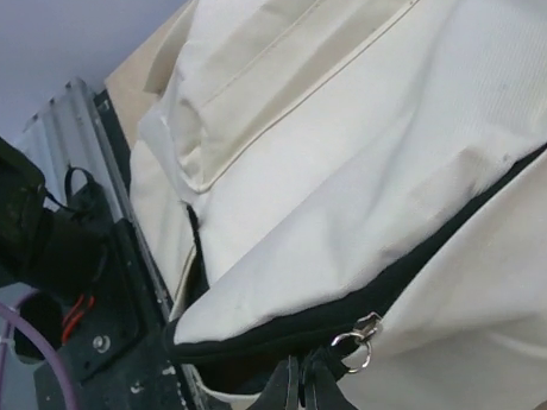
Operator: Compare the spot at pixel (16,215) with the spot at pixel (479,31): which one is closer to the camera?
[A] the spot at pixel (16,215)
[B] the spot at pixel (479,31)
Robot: B
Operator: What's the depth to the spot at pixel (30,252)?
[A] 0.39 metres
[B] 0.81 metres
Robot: A
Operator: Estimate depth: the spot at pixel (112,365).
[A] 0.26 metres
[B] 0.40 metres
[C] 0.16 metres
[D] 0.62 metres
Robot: B
